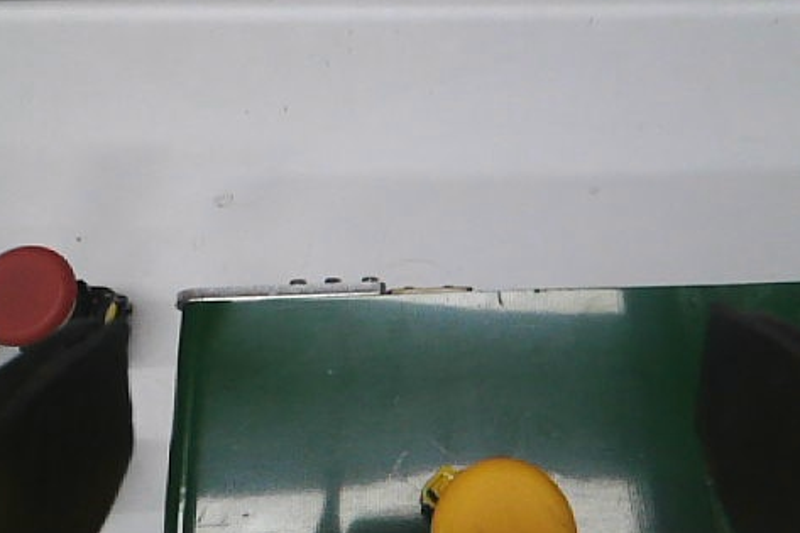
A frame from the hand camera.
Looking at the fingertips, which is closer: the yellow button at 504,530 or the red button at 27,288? yellow button
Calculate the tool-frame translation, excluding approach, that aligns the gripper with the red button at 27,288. 0.139 m left, then 0.073 m down
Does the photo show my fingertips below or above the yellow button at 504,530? above
